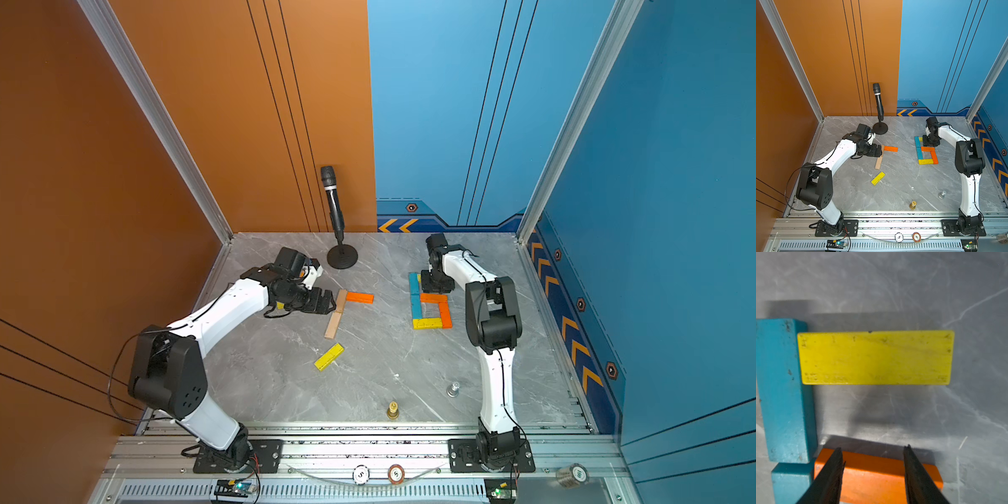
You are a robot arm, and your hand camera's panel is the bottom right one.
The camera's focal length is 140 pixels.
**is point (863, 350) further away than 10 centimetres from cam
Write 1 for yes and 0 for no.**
0

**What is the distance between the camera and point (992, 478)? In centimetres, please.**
11.7 centimetres.

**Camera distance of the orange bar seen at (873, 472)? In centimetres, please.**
10.0 centimetres.

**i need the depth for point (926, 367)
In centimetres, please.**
8.5 centimetres.

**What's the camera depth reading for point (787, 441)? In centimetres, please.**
9.3 centimetres.

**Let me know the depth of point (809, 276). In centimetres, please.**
8.7 centimetres.

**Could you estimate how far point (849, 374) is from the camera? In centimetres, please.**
8.5 centimetres.

